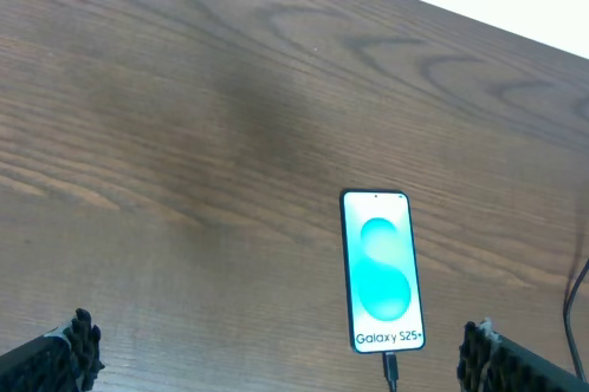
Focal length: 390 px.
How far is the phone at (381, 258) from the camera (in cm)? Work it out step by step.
Physical size ≈ 15.8 cm
Endpoints: (377, 190), (388, 351)
Size in the image = √((388 − 377)² + (351 − 190)²) = 161 px
Distance = focal length × physical size ÷ size in the image = 390 × 15.8 ÷ 161 = 38.3 cm
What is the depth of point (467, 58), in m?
0.499
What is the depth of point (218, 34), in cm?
41.0
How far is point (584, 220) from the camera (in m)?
0.479
